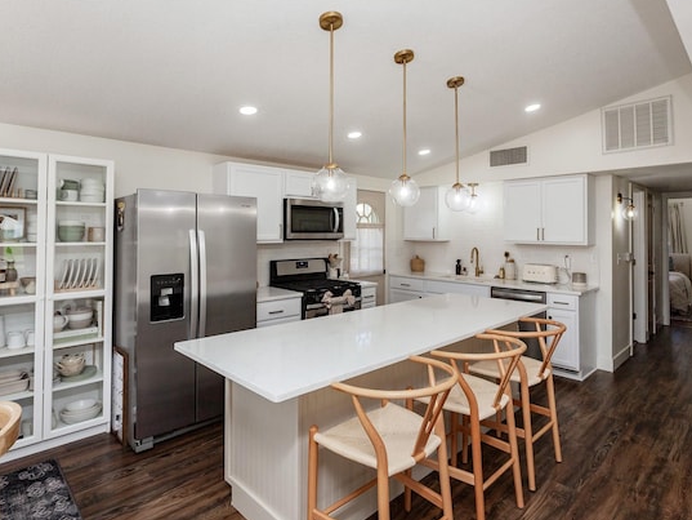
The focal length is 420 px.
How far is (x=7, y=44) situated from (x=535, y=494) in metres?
3.66

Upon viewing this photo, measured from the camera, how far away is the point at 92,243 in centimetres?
302

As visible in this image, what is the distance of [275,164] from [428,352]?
312cm

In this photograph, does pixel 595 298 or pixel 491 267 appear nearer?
pixel 595 298

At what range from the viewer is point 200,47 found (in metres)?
2.38

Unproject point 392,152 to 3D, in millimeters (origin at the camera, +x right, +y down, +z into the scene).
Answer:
(523, -1199, 4695)

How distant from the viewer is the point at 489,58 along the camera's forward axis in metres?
2.91

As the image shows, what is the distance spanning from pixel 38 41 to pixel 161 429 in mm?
2423

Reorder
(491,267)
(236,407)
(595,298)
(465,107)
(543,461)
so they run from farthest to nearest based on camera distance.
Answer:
(491,267) > (595,298) > (465,107) > (543,461) > (236,407)

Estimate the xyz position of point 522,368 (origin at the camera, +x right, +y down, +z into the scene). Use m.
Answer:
(0.96, 0.59, 2.26)

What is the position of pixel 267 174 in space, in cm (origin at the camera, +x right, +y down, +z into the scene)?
(-75, -82, 403)

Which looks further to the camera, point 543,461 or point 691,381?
point 691,381

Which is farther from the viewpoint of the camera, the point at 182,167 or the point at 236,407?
the point at 182,167

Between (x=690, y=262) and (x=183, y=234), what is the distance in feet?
33.0

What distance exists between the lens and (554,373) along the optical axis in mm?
4346

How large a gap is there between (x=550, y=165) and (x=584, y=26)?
1983 mm

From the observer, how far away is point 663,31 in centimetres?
280

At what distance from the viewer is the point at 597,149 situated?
4.15 m

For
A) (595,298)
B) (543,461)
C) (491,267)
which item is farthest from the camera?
(491,267)

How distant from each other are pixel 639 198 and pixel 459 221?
218cm

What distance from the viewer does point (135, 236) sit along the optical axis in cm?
284

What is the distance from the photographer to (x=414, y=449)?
5.23 ft

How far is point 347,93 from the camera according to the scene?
3.21 metres
